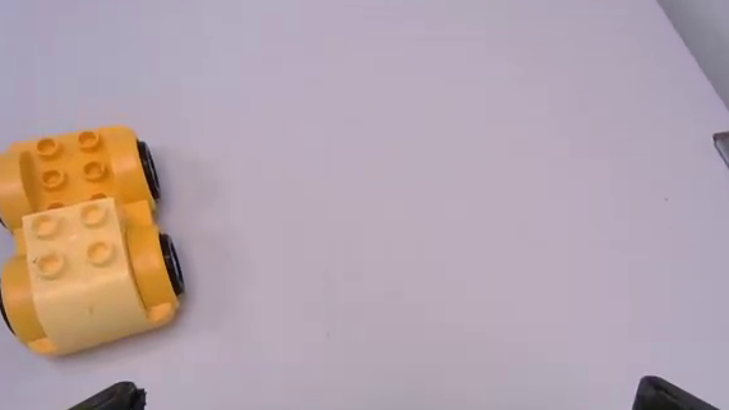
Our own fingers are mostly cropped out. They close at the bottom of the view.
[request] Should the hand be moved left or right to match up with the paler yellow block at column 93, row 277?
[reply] Left.
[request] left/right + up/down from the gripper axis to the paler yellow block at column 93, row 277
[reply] 10.5 centimetres to the left, then 2.1 centimetres down.
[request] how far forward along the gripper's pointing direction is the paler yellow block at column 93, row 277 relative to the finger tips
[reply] 8.1 centimetres.
